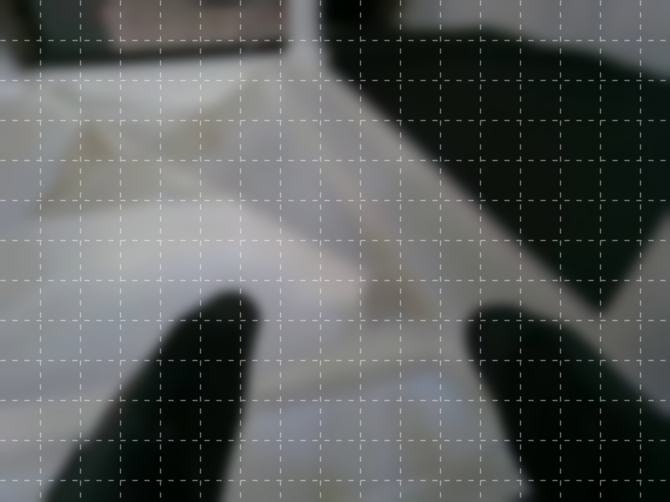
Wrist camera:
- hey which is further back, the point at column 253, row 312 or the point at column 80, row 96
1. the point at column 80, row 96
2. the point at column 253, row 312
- 1.
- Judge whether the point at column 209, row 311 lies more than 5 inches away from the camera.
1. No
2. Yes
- 1.
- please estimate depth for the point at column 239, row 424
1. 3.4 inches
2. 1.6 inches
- 1.
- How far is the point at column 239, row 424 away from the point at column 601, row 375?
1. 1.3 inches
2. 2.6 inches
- 2.
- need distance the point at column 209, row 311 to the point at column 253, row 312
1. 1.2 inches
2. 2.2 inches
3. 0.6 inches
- 3.
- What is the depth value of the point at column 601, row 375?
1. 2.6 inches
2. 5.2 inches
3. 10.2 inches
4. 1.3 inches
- 1.
